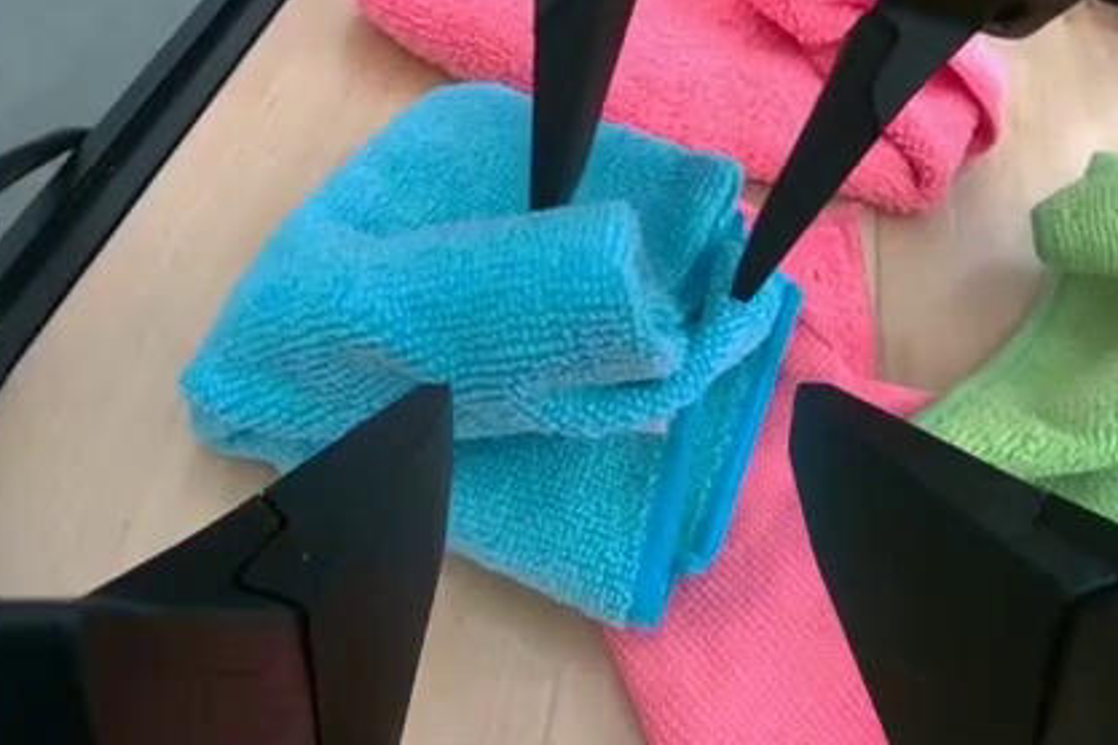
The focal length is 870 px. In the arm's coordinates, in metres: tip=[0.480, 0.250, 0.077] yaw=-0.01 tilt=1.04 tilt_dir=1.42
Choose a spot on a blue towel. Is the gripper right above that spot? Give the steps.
Blue towel: at (505, 360)
Going straight down, the gripper lands at: (505, 622)
Error right in the picture ≈ -0.013 m
Error up in the picture ≈ 0.024 m
Picture right, in the arm's axes = (cos(yaw), sin(yaw)) = (cos(-0.01), sin(-0.01)) = (1.000, -0.010)
Picture up, in the arm's axes = (-sin(yaw), cos(yaw)) = (0.010, 1.000)
Move = error right × picture right + error up × picture up = -0.013 × (1.000, -0.010) + 0.024 × (0.010, 1.000) = (-0.013, 0.024) m
Target = tip + move = (0.480, 0.250) + (-0.013, 0.024) = (0.467, 0.274) m
Length of the move = √((-0.013)² + 0.024²) = 0.027 m
Lined up (within 0.02 m)? 0.027 ≥ 0.02, so no
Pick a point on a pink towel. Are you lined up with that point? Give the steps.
Pink towel: at (735, 9)
Going straight down, the gripper lands at: (505, 622)
Error right in the picture ≈ 0.067 m
Error up in the picture ≈ 0.197 m
Picture right, in the arm's axes = (cos(yaw), sin(yaw)) = (cos(-0.01), sin(-0.01)) = (1.000, -0.010)
Picture up, in the arm's axes = (-sin(yaw), cos(yaw)) = (0.010, 1.000)
Move = error right × picture right + error up × picture up = 0.067 × (1.000, -0.010) + 0.197 × (0.010, 1.000) = (0.069, 0.196) m
Target = tip + move = (0.480, 0.250) + (0.069, 0.196) = (0.549, 0.446) m
Length of the move = √(0.069² + 0.196²) = 0.208 m
Lined up (within 0.02 m)? 0.208 ≥ 0.02, so no
